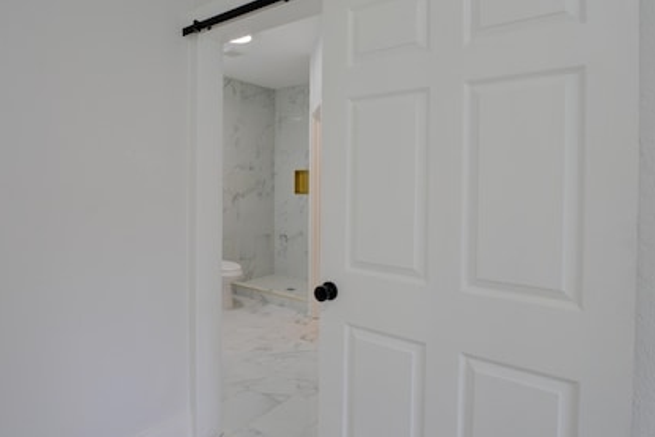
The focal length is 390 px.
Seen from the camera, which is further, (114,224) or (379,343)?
(114,224)

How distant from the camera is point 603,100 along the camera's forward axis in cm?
94

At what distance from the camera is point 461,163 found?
1130mm

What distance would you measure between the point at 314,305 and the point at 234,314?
0.89m

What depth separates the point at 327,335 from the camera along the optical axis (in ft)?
4.79

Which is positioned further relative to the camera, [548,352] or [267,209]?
[267,209]

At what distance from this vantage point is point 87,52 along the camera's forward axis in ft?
4.98

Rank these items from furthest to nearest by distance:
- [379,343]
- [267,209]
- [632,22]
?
1. [267,209]
2. [379,343]
3. [632,22]

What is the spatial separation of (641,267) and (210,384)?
1.93m

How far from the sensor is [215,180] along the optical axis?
6.63 ft

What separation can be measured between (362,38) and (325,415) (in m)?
1.35

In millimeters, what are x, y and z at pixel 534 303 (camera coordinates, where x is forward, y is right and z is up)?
(1071, 540, -217)

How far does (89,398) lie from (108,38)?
60.4 inches

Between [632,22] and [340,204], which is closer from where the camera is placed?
[632,22]

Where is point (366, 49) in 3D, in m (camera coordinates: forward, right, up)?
(1.27, 0.13, 0.58)

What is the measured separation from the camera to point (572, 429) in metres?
1.06

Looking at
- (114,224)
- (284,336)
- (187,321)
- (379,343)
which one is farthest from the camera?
(284,336)

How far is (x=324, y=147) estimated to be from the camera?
4.55 feet

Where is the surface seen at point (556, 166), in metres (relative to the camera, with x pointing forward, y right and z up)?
(1.01, 0.58, 0.14)

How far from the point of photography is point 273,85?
5.06m

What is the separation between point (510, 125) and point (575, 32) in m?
0.26

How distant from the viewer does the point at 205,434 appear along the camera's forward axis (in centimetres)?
209

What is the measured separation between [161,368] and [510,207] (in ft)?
5.73
